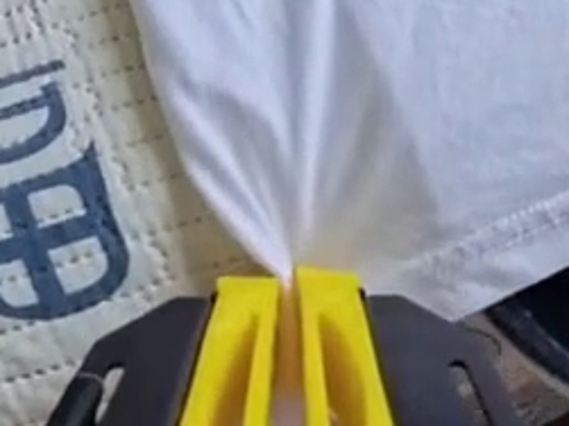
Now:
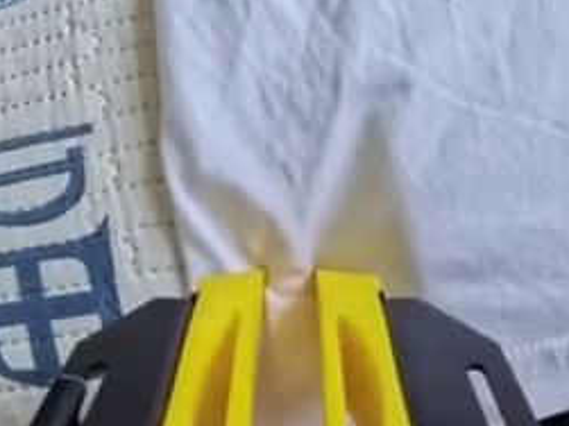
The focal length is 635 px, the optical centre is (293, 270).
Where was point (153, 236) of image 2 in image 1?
[142, 152]
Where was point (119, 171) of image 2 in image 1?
[98, 98]
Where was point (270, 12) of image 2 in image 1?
out of view
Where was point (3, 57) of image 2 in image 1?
out of view
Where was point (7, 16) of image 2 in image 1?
out of view
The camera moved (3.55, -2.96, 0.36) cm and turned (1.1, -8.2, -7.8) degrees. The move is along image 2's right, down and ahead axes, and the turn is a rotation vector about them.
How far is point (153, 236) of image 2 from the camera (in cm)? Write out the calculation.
Same point in image 1: (142, 152)
Lens distortion: small
Without the rotation = (142, 152) rotated by (-1.1, 8.2, 7.8) degrees = (252, 154)
Shift in x = 252 - 153 = 99 px
Pixels from centre = 252 - 293 = -41 px
Depth = (focal length · move right - pixels from centre · move ahead) / shift = (635 · 3.55 - (-41) · 0.36) / 99 = (2254.25 - (-14.76)) / 99 = 2269.01 / 99 = 22.9 cm
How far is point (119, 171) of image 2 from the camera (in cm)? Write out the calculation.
Same point in image 1: (98, 98)
Lens distortion: too large to triangulate
Estimated depth ≈ 23.3 cm
